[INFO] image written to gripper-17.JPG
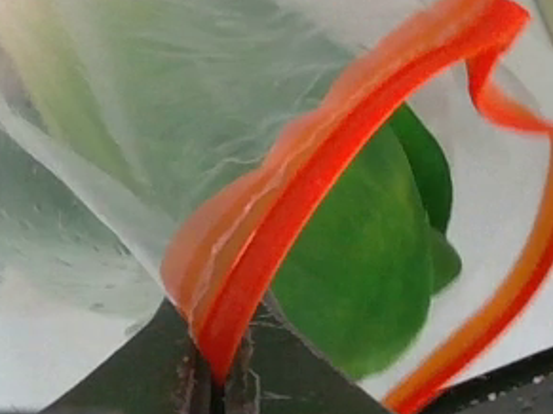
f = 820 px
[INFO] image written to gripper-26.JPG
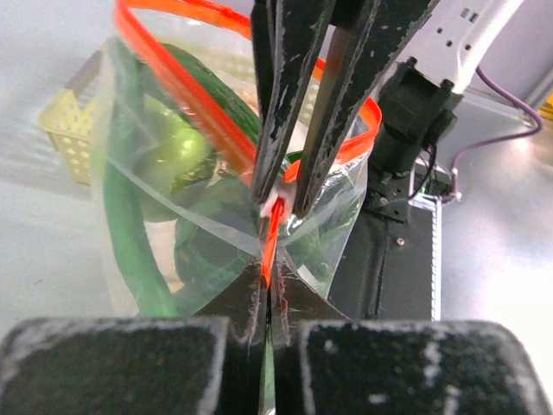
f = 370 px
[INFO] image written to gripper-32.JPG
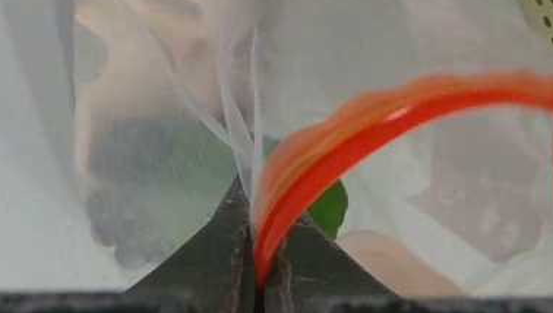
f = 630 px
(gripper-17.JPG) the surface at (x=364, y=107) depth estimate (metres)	0.082
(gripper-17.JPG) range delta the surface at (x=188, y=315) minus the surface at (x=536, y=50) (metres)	-0.365
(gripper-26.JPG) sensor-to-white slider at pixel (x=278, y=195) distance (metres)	0.121
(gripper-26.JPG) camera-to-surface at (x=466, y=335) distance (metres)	0.033
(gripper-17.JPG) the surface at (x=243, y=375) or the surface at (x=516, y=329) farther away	surface at (x=516, y=329)
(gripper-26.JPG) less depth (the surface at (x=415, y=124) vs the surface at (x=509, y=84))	surface at (x=415, y=124)
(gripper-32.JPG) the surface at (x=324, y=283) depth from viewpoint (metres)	0.086
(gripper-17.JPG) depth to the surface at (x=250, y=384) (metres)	0.089
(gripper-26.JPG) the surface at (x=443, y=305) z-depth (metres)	0.409
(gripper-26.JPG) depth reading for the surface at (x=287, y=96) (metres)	0.104
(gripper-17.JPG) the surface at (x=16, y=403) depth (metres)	0.391
